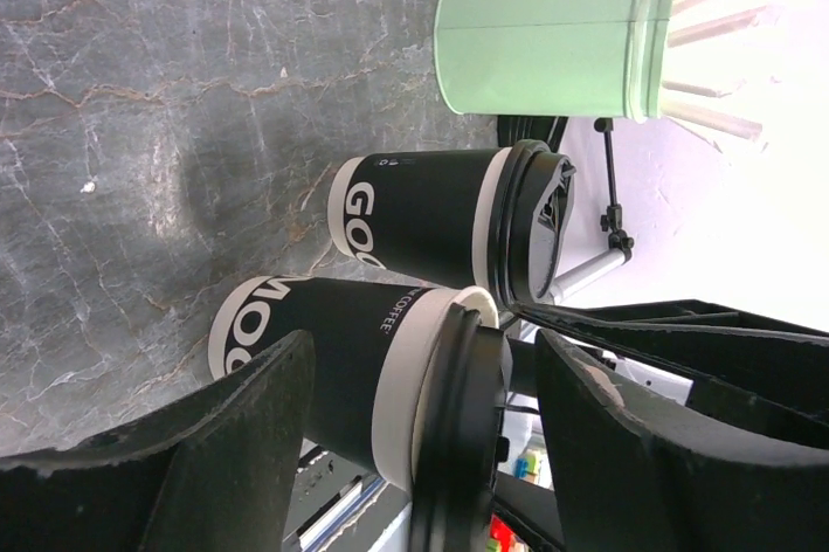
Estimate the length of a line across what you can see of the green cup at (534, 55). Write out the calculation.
Physical span ≈ 15.4 cm
Edge pixels: (435, 55), (663, 55)
Apparent span = 663 − 435 = 228 px
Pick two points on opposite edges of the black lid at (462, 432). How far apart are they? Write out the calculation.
Physical span ≈ 2.3 cm
Edge pixels: (424, 427), (499, 437)
Apparent span = √((499 − 424)² + (437 − 427)²) = 76 px
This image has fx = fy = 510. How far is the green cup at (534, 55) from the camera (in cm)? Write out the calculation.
Depth = focal length × physical span ÷ apparent span = 510 × 15.4 ÷ 228 = 34.4 cm
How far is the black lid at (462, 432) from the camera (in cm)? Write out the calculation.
Depth = focal length × physical span ÷ apparent span = 510 × 2.3 ÷ 76 = 15.4 cm
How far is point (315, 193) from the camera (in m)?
0.273
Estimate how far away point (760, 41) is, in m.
0.281
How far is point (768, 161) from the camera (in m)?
0.718
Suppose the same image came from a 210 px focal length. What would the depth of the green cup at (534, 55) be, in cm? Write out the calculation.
Depth = focal length × physical span ÷ apparent span = 210 × 15.4 ÷ 228 = 14.2 cm
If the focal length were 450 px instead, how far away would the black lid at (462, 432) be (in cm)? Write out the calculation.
Depth = focal length × physical span ÷ apparent span = 450 × 2.3 ÷ 76 = 13.6 cm
